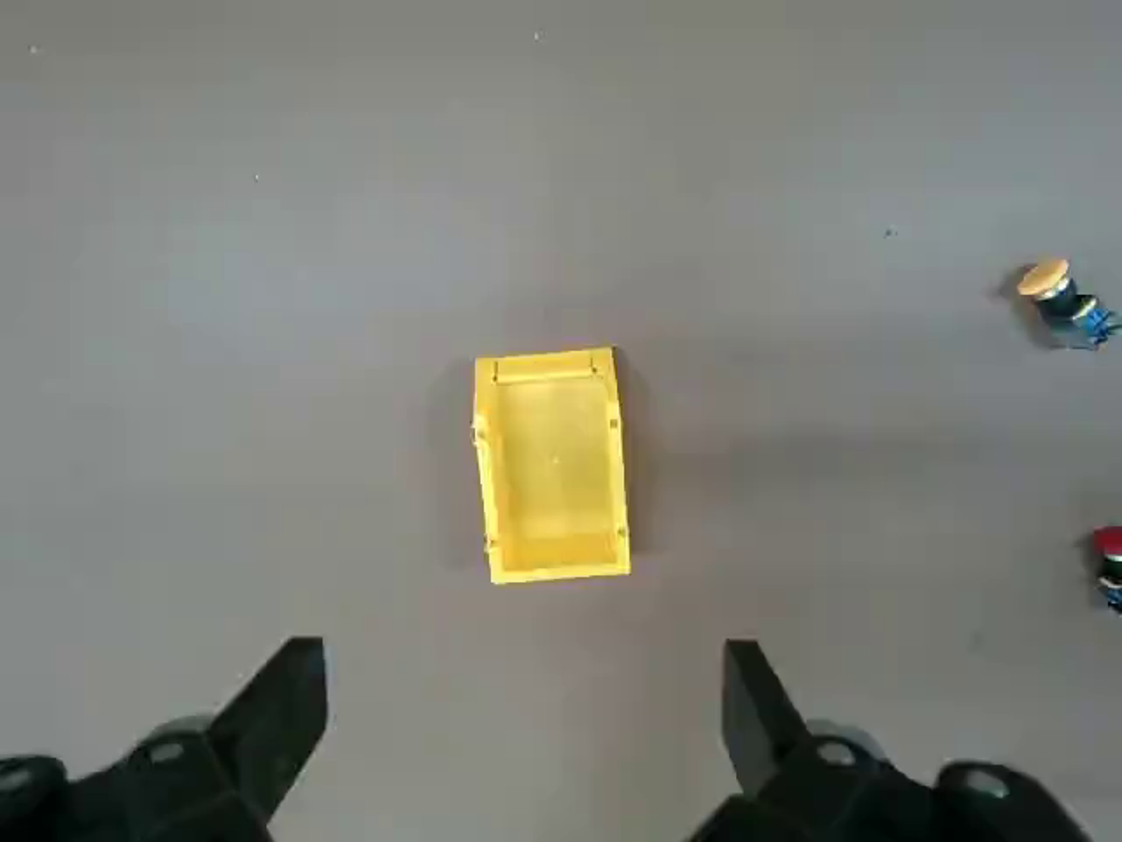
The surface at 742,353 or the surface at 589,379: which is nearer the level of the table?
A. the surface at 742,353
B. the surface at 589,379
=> A
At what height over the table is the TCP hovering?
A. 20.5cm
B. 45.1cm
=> B
